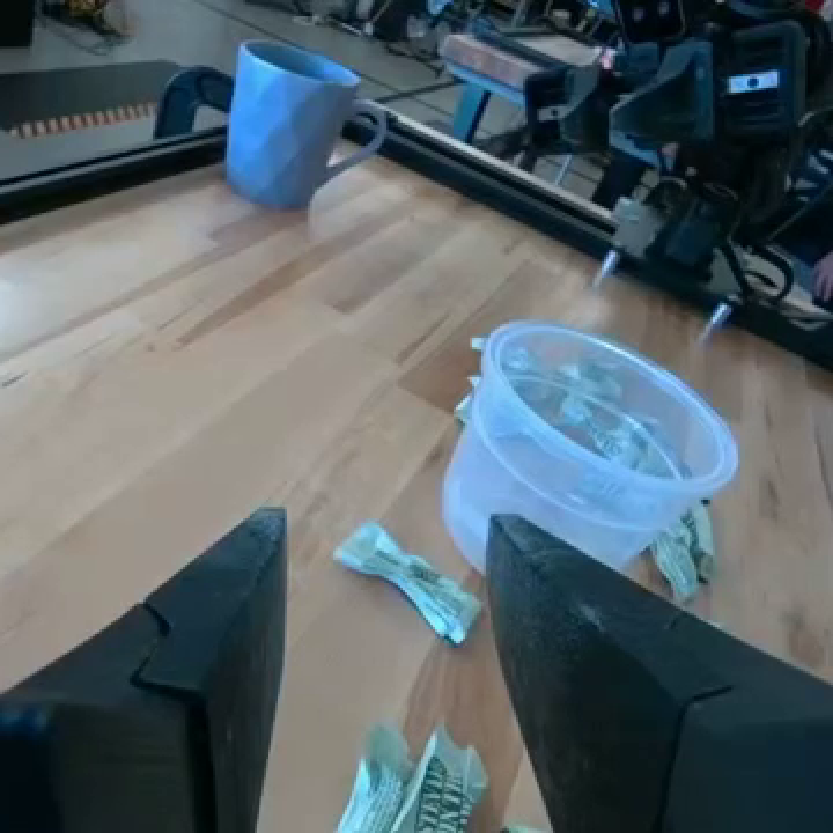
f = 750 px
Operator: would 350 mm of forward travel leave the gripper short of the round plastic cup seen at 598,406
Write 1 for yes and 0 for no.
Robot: 0
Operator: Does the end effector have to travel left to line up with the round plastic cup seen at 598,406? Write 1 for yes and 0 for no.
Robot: 0
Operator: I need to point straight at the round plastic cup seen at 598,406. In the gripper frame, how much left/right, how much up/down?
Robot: 113 mm right, then 55 mm down
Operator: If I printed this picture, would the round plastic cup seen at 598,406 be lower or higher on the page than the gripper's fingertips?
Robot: higher
